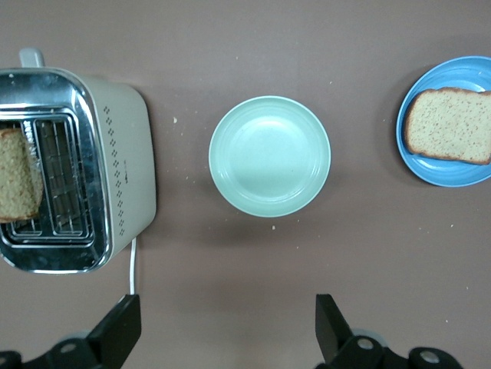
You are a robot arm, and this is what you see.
toward the toaster, the camera-relative depth direction for the mint-green plate near (x=270, y=157): closer
Relative to the mint-green plate near (x=270, y=157), the gripper is on the left.
Side of the toaster the gripper is on (as seen in the image): right
